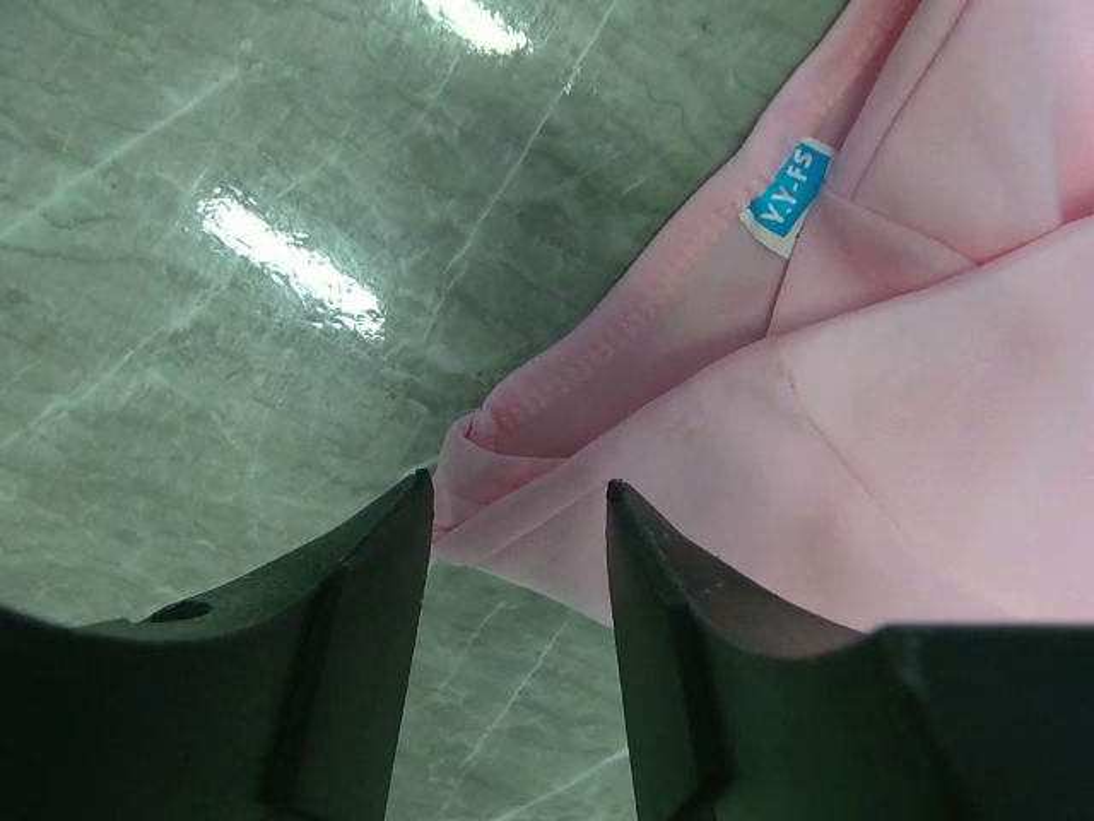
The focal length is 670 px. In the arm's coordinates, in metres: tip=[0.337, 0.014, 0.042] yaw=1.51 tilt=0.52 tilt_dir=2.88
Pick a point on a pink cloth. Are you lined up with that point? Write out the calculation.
Pink cloth: pixel (860, 414)
Where the gripper would land: (510, 438)
Offset right in the picture ≈ 0.094 m
Offset up in the picture ≈ 0.007 m
Picture right, in the arm's axes = (cos(yaw), sin(yaw)) = (cos(1.51), sin(1.51)) = (0.061, 0.998)
Picture up, in the arm's axes = (-sin(yaw), cos(yaw)) = (-0.998, 0.061)
Move = offset right × picture right + offset up × picture up = 0.094 × (0.061, 0.998) + 0.007 × (-0.998, 0.061) = (-0.001, 0.094) m
Target = tip + move = (0.337, 0.014) + (-0.001, 0.094) = (0.336, 0.108) m
Length of the move = √((-0.001)² + 0.094²) = 0.094 m
Lined up (within 0.02 m)? 0.094 ≥ 0.02, so no
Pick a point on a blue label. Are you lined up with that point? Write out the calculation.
Blue label: pixel (780, 206)
Where the gripper would land: (510, 438)
Offset right in the picture ≈ 0.063 m
Offset up in the picture ≈ 0.060 m
Picture right, in the arm's axes = (cos(yaw), sin(yaw)) = (cos(1.51), sin(1.51)) = (0.061, 0.998)
Picture up, in the arm's axes = (-sin(yaw), cos(yaw)) = (-0.998, 0.061)
Move = offset right × picture right + offset up × picture up = 0.063 × (0.061, 0.998) + 0.060 × (-0.998, 0.061) = (-0.056, 0.067) m
Target = tip + move = (0.337, 0.014) + (-0.056, 0.067) = (0.281, 0.081) m
Length of the move = √((-0.056)² + 0.067²) = 0.087 m
Lined up (within 0.02 m)? 0.087 ≥ 0.02, so no
